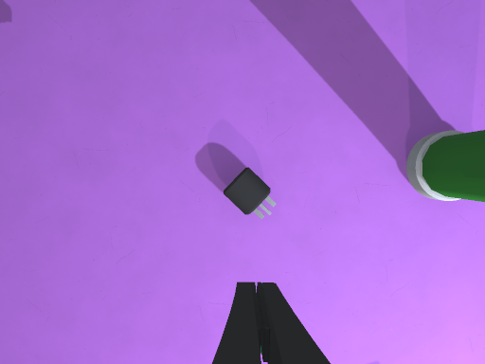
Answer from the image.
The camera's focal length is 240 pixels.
> Along the approach axis only, how far from the fingertips to the plug?
A: 10 cm
B: 44 cm
C: 17 cm
D: 27 cm
C
> Along the approach axis only, how far from the fingertips to pixel 100,153?
A: 21 cm
B: 13 cm
A
> Along the approach axis only, how far from the fingertips to pixel 141,227?
A: 21 cm
B: 10 cm
A
> Along the approach axis only, how far from the fingertips to pixel 99,310?
A: 21 cm
B: 38 cm
C: 11 cm
A
> Tool frame: the plug's up/down offset from the tool axis?
A: up: 4 cm
B: down: 4 cm
A
